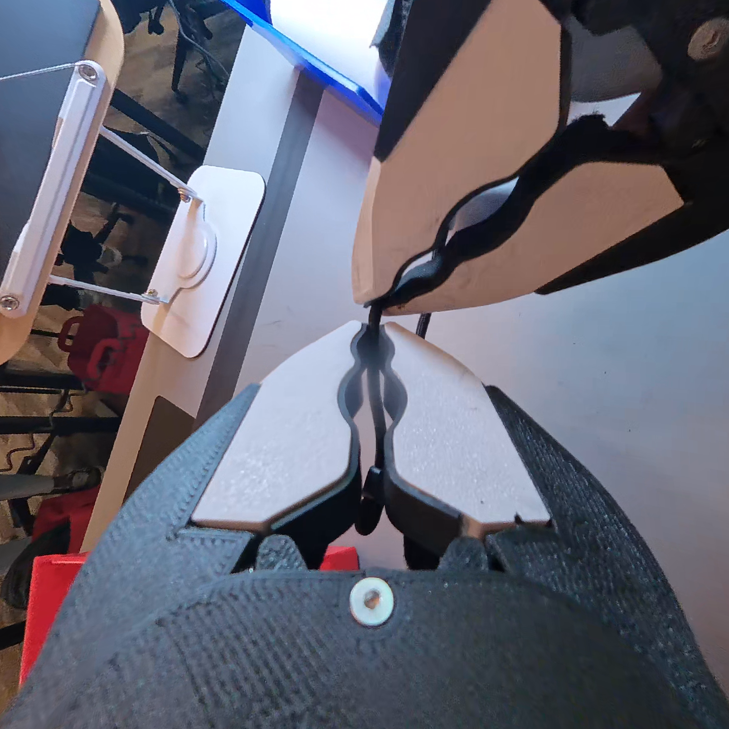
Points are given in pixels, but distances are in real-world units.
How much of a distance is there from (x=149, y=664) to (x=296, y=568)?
0.02 metres

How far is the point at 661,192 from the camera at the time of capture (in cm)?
8.2

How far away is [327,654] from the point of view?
4.7 cm

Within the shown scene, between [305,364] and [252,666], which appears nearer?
[252,666]

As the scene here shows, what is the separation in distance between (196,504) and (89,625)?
0.02 metres

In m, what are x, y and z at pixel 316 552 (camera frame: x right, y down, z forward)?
(-0.009, 0.038, 0.076)

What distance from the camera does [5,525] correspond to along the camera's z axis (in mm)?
2581

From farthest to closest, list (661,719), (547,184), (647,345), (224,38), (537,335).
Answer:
(224,38)
(537,335)
(647,345)
(547,184)
(661,719)

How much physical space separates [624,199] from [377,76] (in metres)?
0.23

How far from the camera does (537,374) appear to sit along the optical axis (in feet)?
0.74

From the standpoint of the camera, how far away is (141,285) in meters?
2.00

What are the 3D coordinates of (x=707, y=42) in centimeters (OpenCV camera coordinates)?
(5.9, -5.5, 5.9)

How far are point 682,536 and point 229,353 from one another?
0.39 metres

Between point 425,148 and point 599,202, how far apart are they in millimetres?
45

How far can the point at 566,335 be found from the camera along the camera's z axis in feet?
0.72

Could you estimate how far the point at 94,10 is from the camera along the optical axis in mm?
283

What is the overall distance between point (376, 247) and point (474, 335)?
0.16 metres

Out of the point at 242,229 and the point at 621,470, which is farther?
the point at 242,229

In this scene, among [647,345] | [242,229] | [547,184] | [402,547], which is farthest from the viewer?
[242,229]

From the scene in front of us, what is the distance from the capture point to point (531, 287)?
0.11 meters

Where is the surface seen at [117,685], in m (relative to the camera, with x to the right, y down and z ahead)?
(-0.028, 0.037, 0.045)

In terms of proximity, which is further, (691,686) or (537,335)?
(537,335)

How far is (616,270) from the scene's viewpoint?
100 mm
